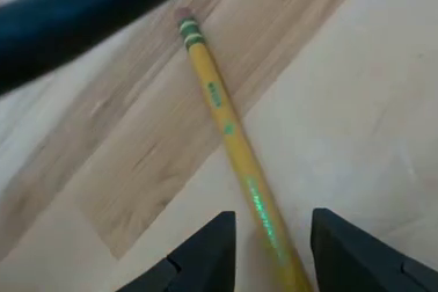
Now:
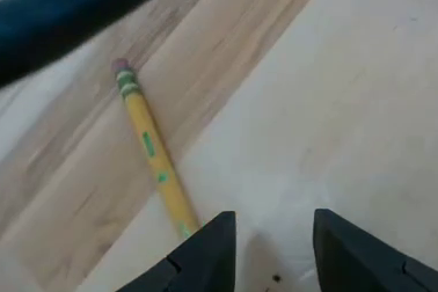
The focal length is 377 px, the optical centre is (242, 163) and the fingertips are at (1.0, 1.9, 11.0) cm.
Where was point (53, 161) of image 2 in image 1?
[116, 113]
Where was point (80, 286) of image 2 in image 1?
[138, 241]
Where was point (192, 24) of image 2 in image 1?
out of view
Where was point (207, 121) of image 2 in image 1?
[277, 73]
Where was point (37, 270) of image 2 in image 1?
[98, 222]
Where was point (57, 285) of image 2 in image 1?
[116, 238]
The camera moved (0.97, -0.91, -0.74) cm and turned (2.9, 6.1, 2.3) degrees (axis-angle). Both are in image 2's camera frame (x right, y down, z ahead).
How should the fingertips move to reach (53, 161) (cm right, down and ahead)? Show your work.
Match in image 1: (116, 113)
Lens distortion: small
Corrected for the turn = (116, 113) rotated by (-2.9, -6.1, -2.3) degrees = (69, 137)
Shift in y = 137 - 161 = -24 px
Pixels from centre = 137 - 163 = -26 px
Depth = (focal length · move down - pixels from centre · move ahead) / shift = (377 · (-0.91) - (-26) · (-0.74)) / (-24) = (-343.07 - 19.24) / (-24) = -362.31 / (-24) = 15.1 cm
Right of the camera = (x - centre x) · depth / focal length = (53 - 242) · 15.1 / 377 = -7.6 cm
Down from the camera = (y - centre y) · depth / focal length = (161 - 163) · 15.1 / 377 = -0.1 cm
From the fingertips = (right, down, depth) - fingertips = (-7.6, -0.1, 15.1) - (1.0, 1.9, 11.0) = (-8.6, -2.0, 4.1) cm
Between the fingers? no
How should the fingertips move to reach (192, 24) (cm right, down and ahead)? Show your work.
Match in image 1: out of view, so can't triangulate
Estimated depth ≈ 16.0 cm
Right of the camera = (x - centre x) · depth / focal length = (192 - 242) · 16.0 / 377 = -2.1 cm
Down from the camera = (y - centre y) · depth / focal length = (24 - 163) · 16.0 / 377 = -5.9 cm
From the fingertips = (right, down, depth) - fingertips = (-2.1, -5.9, 16.0) - (1.0, 1.9, 11.0) = (-3.1, -7.8, 5.0) cm
Between the fingers? no
